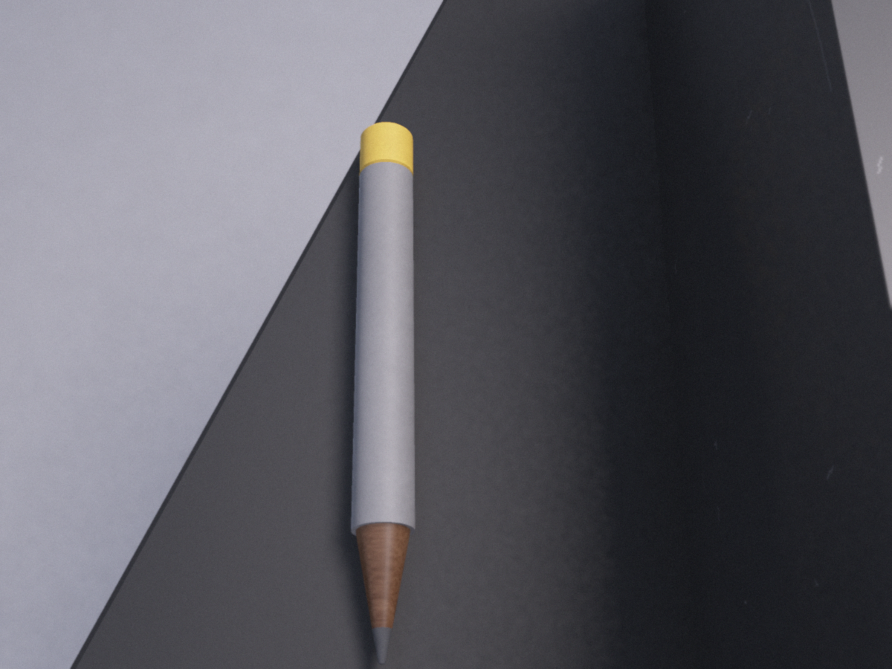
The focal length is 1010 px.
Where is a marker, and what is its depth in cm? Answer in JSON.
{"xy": [384, 372], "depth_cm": 24.8}
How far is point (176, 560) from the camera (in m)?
0.241
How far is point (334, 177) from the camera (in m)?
1.177
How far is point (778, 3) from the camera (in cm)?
19.2
